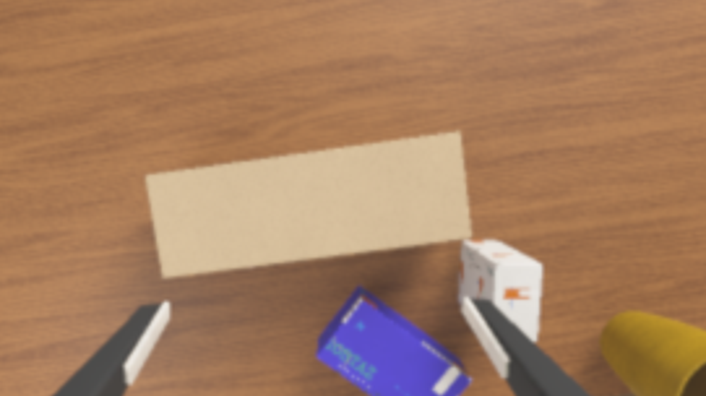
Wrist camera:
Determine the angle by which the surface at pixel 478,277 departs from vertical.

Approx. 0 deg

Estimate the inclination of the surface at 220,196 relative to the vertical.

Approx. 90 deg

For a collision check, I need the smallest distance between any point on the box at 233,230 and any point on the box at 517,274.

Approx. 1.1 inches

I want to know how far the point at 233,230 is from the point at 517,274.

Approx. 9.2 inches

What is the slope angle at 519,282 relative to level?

Approx. 0 deg

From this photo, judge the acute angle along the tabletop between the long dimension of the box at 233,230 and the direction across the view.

Approx. 8 deg

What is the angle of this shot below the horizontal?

Approx. 84 deg

